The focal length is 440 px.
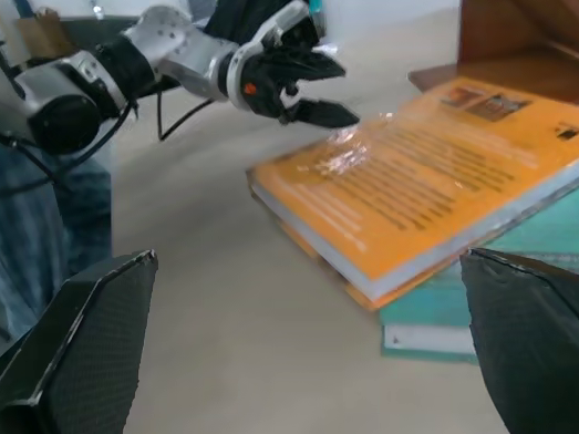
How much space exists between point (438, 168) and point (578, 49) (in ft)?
0.947

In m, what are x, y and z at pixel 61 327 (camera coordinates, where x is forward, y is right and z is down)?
(0.063, -0.034, 0.017)

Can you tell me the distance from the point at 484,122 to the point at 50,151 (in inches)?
15.18

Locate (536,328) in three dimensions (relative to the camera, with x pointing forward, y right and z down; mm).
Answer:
(74, 41, 19)

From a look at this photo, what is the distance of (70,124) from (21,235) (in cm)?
60.9

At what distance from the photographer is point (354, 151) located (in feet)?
1.236

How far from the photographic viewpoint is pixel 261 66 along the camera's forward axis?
39.8cm

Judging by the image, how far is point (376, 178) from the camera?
332 millimetres

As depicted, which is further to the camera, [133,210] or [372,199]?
[133,210]

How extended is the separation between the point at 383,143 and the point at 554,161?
4.98 inches

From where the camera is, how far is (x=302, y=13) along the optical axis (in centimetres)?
40.4

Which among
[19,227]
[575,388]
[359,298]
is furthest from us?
[19,227]

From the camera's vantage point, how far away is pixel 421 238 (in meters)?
0.267

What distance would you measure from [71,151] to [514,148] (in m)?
0.378

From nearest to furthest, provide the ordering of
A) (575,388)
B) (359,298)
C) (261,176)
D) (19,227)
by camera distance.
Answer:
1. (575,388)
2. (359,298)
3. (261,176)
4. (19,227)

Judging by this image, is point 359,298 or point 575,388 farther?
point 359,298

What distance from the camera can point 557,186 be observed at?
0.986 ft

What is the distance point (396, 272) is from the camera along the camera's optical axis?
0.254 meters

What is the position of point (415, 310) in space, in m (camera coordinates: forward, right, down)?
(0.258, 0.073, 0.055)

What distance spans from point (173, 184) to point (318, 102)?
0.181 m

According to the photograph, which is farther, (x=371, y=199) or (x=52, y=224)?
(x=52, y=224)

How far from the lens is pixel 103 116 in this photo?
0.419 meters

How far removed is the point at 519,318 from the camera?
7.9 centimetres
